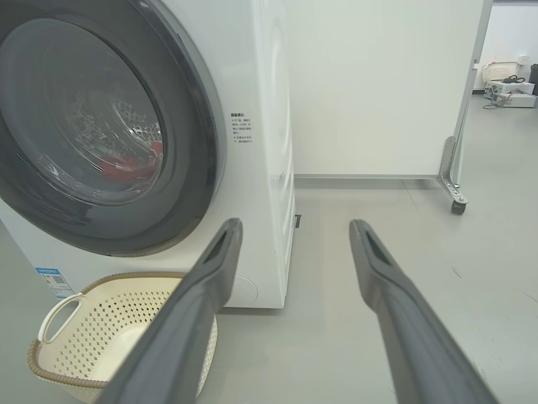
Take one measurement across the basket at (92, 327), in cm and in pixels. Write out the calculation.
Actual size ≈ 22.3 cm
Opposite edges: (53, 382), (131, 273)
Size in pixels = sqrt((131 - 53)^2 + (382 - 273)^2) = 134 px
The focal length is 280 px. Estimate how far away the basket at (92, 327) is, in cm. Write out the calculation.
Distance = focal length * actual size / size in pixels = 280 * 22.3 / 134 = 46.6 cm
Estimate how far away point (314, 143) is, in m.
1.030
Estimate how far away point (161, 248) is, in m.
0.469
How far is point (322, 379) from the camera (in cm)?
51.1
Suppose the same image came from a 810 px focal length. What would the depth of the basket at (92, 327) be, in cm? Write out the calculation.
Distance = focal length * actual size / size in pixels = 810 * 22.3 / 134 = 134.8 cm
